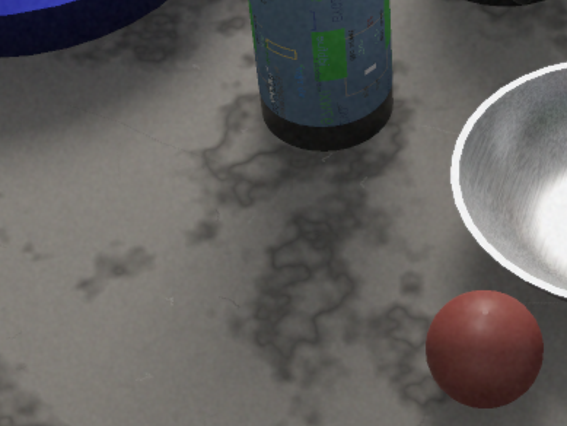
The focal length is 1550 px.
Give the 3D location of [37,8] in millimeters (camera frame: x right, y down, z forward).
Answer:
(-107, -89, 676)

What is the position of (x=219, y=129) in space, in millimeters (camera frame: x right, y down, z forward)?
(-28, -37, 681)

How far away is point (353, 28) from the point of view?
2.032ft

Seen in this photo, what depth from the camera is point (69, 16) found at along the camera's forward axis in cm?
69.2

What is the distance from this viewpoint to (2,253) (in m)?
0.642

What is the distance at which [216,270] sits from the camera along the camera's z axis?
0.626 meters

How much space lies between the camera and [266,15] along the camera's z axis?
62.2 cm

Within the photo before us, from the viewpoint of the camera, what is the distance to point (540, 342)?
1.814 ft

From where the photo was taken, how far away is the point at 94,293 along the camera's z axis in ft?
2.044

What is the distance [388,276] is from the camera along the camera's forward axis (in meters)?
0.617

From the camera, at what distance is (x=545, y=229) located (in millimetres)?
622
